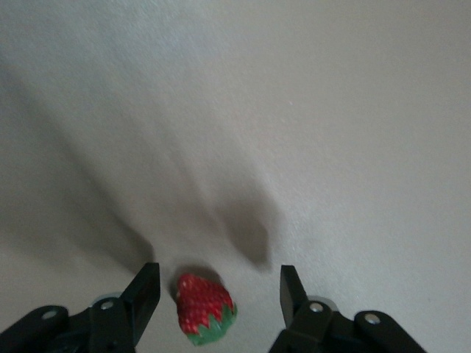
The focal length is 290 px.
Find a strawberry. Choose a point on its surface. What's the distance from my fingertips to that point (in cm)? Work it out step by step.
Where the fingertips would meet: at (219, 287), depth: about 16.4 cm
Strawberry: at (207, 309), depth: about 14.5 cm
Ahead = object depth - fingertip depth = 14.5 - 16.4 = -1.9 cm
Right of the fingertips: about -0.5 cm
Down from the fingertips: about 0.4 cm
Distance = sqrt(ahead^2 + right^2 + down^2) = sqrt((-1.9)^2 + (-0.5)^2 + 0.4^2) = 2.0 cm
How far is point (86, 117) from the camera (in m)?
0.139
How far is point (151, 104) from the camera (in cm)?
14.2
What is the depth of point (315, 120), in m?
0.155
